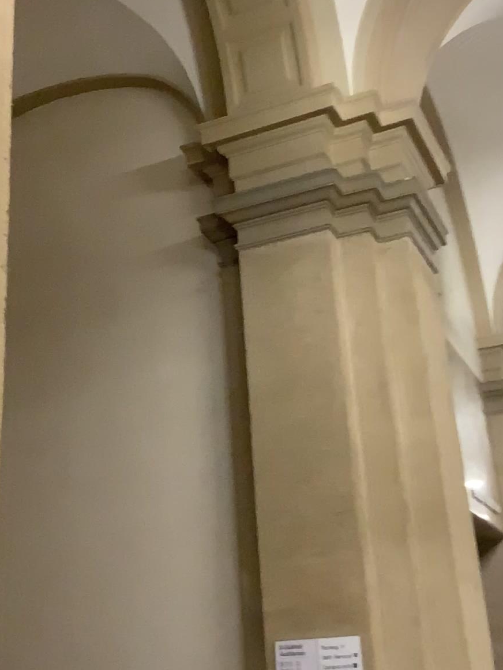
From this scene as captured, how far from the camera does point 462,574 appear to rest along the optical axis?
15.2 feet

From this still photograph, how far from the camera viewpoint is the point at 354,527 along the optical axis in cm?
459

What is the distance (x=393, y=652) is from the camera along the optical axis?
445cm

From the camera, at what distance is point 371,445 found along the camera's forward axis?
15.6 ft

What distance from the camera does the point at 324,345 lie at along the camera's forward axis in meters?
4.90

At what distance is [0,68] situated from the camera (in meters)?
1.71

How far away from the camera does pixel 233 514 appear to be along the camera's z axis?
4968 mm

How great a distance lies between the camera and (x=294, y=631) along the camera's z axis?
448cm

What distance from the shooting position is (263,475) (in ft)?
15.7
